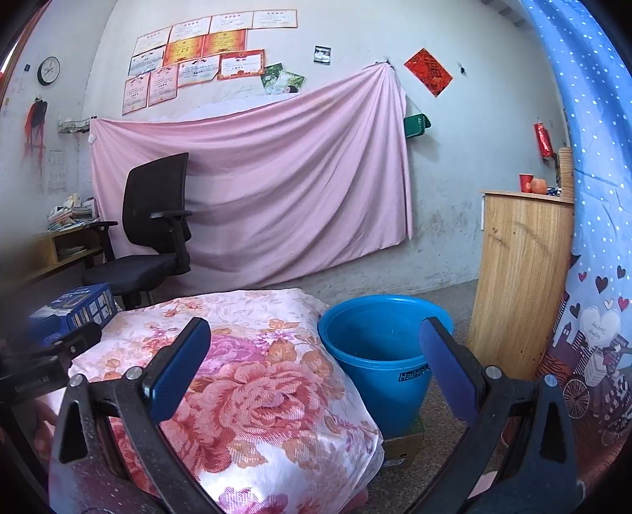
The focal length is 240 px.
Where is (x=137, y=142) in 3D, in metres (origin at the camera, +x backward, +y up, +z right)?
(-1.011, 0.618, -0.991)

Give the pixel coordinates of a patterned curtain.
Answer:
(593, 277)

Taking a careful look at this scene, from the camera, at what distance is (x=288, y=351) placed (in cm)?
31.9

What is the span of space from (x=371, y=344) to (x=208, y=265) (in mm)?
987

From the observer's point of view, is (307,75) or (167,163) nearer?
(167,163)

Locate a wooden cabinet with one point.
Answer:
[521, 277]

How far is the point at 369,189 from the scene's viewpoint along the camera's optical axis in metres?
1.283

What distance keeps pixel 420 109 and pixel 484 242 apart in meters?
1.083

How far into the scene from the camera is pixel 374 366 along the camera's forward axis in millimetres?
334

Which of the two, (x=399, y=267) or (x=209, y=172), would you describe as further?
(x=399, y=267)

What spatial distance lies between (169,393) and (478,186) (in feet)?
6.648

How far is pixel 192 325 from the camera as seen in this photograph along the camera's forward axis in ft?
0.312

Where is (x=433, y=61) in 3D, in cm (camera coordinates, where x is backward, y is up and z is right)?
(-122.7, 142.7, 92.0)

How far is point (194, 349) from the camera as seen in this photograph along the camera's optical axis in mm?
89

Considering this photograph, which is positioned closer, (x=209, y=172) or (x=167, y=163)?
(x=167, y=163)

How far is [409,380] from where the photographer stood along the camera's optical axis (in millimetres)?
351

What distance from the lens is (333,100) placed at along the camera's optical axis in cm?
117.8

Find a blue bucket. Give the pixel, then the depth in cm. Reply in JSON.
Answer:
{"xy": [383, 348], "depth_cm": 57.9}

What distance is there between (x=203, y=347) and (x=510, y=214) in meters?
0.879

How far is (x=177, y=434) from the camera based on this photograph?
0.489ft
